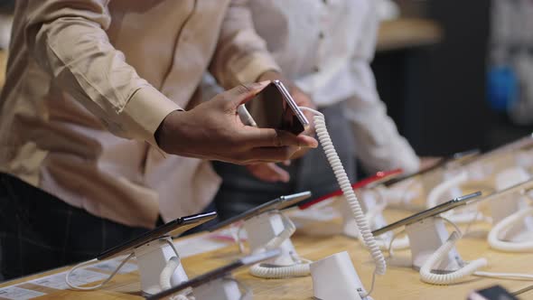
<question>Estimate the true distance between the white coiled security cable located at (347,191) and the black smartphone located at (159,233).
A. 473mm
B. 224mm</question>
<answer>B. 224mm</answer>
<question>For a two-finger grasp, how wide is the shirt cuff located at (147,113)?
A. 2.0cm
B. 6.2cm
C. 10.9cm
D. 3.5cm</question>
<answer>B. 6.2cm</answer>
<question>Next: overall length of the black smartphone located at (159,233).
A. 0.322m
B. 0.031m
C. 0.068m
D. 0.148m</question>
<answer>D. 0.148m</answer>
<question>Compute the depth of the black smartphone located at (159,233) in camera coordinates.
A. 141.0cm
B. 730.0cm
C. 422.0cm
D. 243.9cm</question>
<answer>A. 141.0cm</answer>
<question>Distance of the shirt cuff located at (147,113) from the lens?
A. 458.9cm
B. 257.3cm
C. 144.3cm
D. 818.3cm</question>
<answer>C. 144.3cm</answer>
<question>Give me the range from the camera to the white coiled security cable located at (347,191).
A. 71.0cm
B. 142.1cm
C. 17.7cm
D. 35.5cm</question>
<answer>B. 142.1cm</answer>
